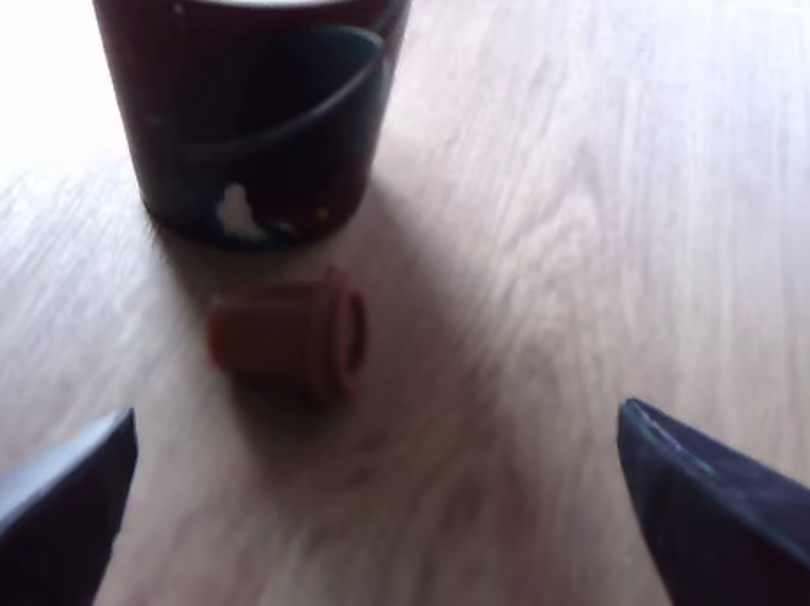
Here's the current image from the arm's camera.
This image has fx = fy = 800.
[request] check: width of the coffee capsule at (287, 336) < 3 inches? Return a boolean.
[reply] true
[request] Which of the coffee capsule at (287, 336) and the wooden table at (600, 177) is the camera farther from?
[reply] the wooden table
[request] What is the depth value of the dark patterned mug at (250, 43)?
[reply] 6.7 inches
